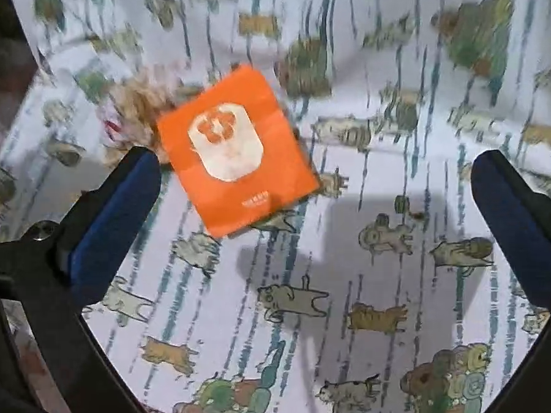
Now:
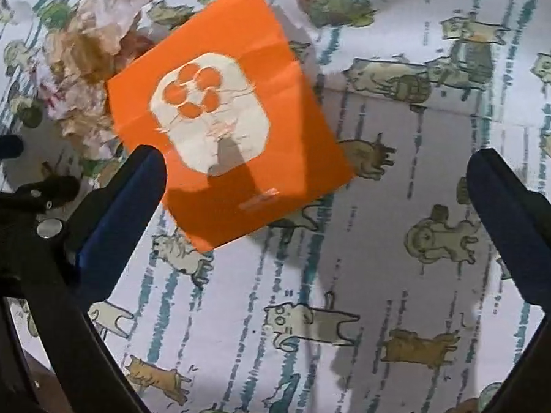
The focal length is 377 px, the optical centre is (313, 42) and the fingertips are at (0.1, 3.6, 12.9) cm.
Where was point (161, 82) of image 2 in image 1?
[196, 119]
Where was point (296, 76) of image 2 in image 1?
[282, 119]
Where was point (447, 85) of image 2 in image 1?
[383, 133]
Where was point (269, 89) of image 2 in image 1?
[264, 126]
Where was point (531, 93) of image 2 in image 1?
[448, 136]
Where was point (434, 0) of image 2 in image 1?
[370, 76]
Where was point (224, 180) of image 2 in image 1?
[233, 184]
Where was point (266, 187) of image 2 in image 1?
[262, 190]
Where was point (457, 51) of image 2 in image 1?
[390, 110]
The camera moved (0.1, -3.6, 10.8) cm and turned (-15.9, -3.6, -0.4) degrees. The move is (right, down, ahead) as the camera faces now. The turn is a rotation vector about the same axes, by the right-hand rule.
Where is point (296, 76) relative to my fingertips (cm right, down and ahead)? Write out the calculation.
Match in image 1: (282, 119)
Lens distortion: small
Without the rotation = (282, 119) rotated by (15.9, 3.6, 0.4) degrees = (306, 13)
Shift in y = 13 − 76 = -63 px
Pixels from centre = 13 − 42 = -29 px
Depth = (focal length × move down − pixels from centre × move ahead) / shift = (377 × (-3.6) − (-29) × 10.8) / (-63) = (-1357.2 − (-313.2)) / (-63) = -1044 / (-63) = 16.6 cm
Right of the camera = (x − centre x) × depth / focal length = (296 − 313) × 16.6 / 377 = -0.7 cm
Down from the camera = (y − centre y) × depth / focal length = (76 − 42) × 16.6 / 377 = 1.5 cm
From the fingertips = (right, down, depth) − fingertips = (-0.7, 1.5, 16.6) − (0.1, 3.6, 12.9) = (-0.8, -2.1, 3.7) cm
Between the fingers? no
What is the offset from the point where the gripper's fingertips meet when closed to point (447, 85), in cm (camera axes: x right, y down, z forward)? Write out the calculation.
Match in image 1: (383, 133)
Lens distortion: small
Without the rotation = (383, 133) rotated by (15.9, 3.6, 0.4) degrees = (405, 28)
Shift in y = 28 − 85 = -57 px
Pixels from centre = 28 − 42 = -14 px
Depth = (focal length × move down − pixels from centre × move ahead) / shift = (377 × (-3.6) − (-14) × 10.8) / (-57) = (-1357.2 − (-151.2)) / (-57) = -1206 / (-57) = 21.2 cm
Right of the camera ≈ 7.9 cm
Down from the camera ≈ 2.6 cm
From the fingertips = (right, down, depth) − fingertips = (7.9, 2.6, 21.2) − (0.1, 3.6, 12.9) = (7.8, -1.0, 8.3) cm
Between the fingers? no
